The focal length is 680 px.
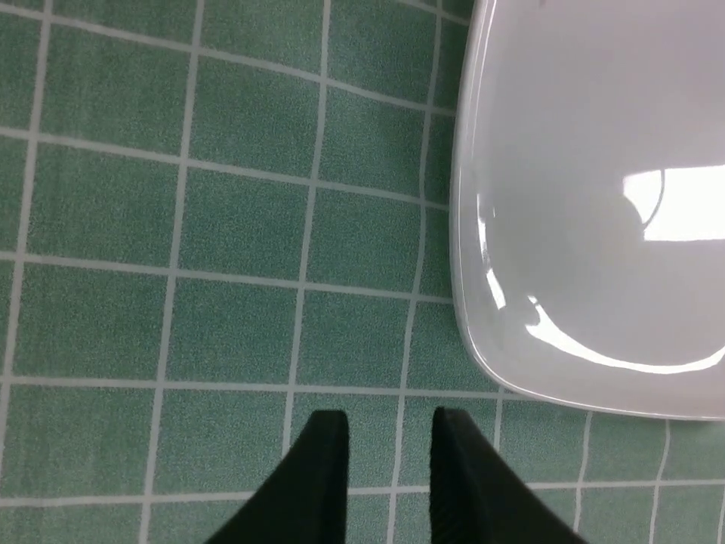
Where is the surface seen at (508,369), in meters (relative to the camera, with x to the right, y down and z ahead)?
(0.062, 0.041, 0.288)

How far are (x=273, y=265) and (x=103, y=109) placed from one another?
79 millimetres

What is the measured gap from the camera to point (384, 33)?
276 mm

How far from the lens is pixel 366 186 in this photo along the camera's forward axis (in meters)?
0.273

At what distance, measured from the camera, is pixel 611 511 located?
0.327 meters

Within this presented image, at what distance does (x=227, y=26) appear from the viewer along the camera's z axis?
0.250 meters

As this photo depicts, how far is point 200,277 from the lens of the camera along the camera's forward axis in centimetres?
24.6

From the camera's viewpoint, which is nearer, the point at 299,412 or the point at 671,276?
the point at 299,412

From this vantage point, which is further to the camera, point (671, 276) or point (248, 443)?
point (671, 276)

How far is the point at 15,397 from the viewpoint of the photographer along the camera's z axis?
0.222 metres

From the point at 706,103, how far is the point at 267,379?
0.255 meters

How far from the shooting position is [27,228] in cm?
22.4

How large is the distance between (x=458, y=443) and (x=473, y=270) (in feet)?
0.618

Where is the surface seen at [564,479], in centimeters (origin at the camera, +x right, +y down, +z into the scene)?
(9.3, 9.6, 31.5)

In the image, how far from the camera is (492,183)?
0.290 metres

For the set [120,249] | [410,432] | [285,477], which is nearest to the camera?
[285,477]

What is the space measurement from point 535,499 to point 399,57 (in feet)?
0.745

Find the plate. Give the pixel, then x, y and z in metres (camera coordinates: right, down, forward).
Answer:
(631, 113), at (0.126, -0.074, 0.321)
